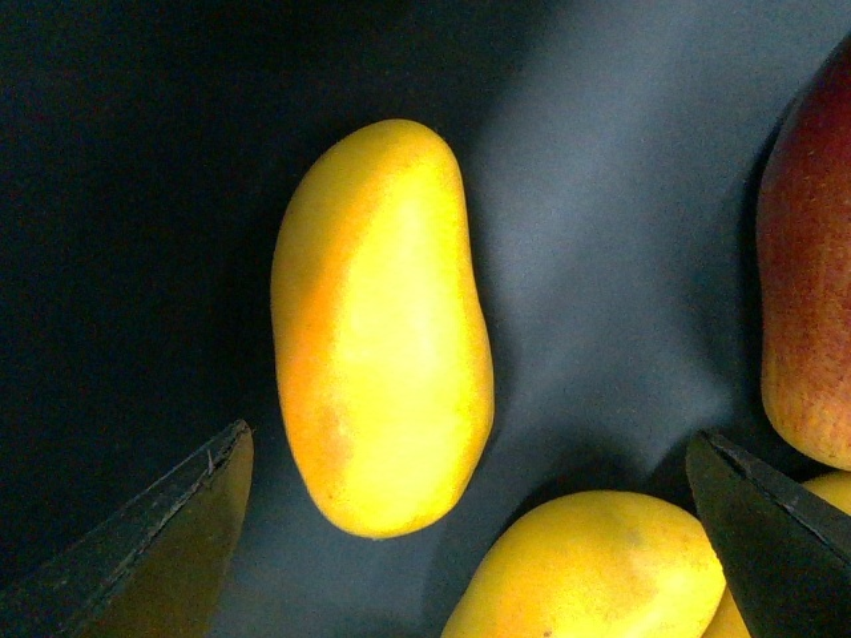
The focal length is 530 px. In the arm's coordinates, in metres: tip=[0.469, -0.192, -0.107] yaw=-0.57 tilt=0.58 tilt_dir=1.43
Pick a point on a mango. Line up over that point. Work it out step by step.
Mango: pixel (382, 326)
Spot straight below the gripper: (511, 393)
Gap right in the picture ≈ -0.028 m
Gap up in the picture ≈ 0.022 m
Picture right, in the arm's axes = (cos(yaw), sin(yaw)) = (cos(-0.57), sin(-0.57)) = (0.842, -0.540)
Picture up, in the arm's axes = (-sin(yaw), cos(yaw)) = (0.540, 0.842)
Move = gap right · picture right + gap up · picture up = -0.028 · (0.842, -0.540) + 0.022 · (0.540, 0.842) = (-0.012, 0.034) m
Goal = tip + move = (0.469, -0.192) + (-0.012, 0.034) = (0.457, -0.158) m
Length of the move = √((-0.012)² + 0.034²) = 0.036 m
Already lined up (within 0.02 m)? 0.036 ≥ 0.02, so no
